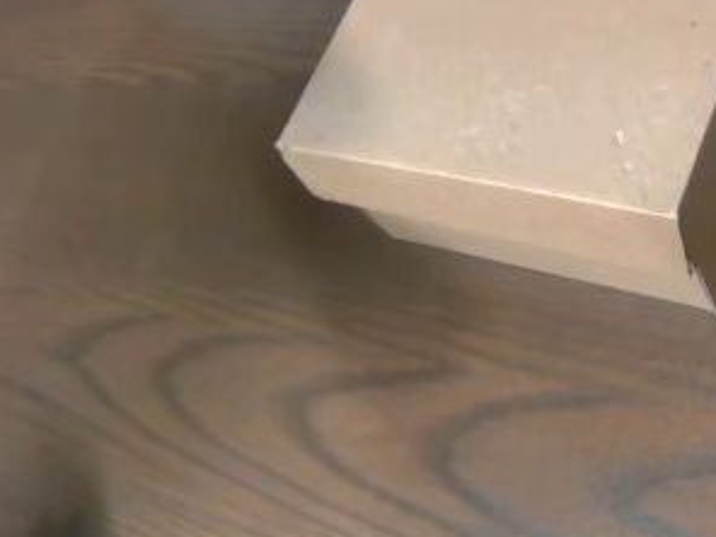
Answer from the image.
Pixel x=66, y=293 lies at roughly 60.9 centimeters from the camera.
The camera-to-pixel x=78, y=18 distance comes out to 76.5 centimeters.
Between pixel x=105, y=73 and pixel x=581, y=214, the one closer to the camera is pixel x=581, y=214.
